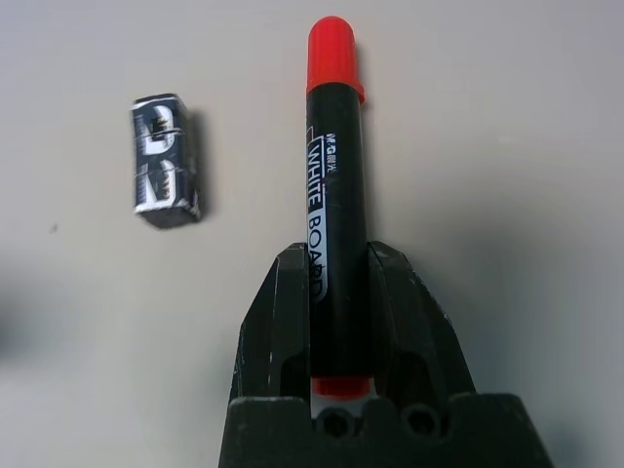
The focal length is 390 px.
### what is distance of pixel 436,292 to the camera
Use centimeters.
Roughly 11.4 cm

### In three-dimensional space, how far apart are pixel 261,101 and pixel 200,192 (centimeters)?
Roughly 3.9 cm

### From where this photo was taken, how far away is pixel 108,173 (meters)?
Roughly 0.132 m

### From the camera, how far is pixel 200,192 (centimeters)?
Roughly 12.7 cm

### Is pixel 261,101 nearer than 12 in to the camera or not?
Yes

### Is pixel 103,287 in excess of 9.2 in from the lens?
No

